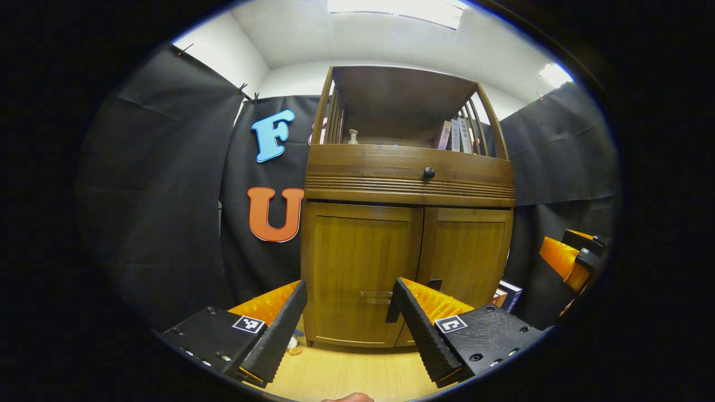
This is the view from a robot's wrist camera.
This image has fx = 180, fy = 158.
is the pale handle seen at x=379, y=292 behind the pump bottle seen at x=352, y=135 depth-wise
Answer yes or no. No
